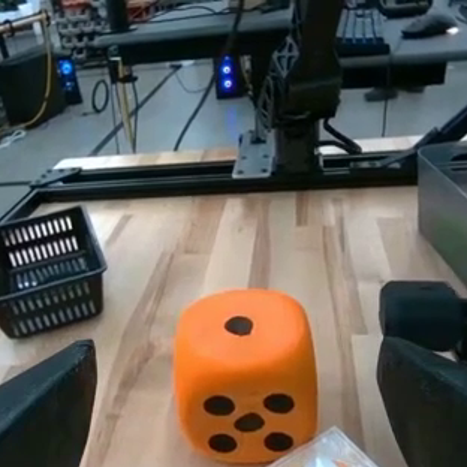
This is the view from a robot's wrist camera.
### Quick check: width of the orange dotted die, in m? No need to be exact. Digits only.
0.08

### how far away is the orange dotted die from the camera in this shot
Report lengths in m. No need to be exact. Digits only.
0.26

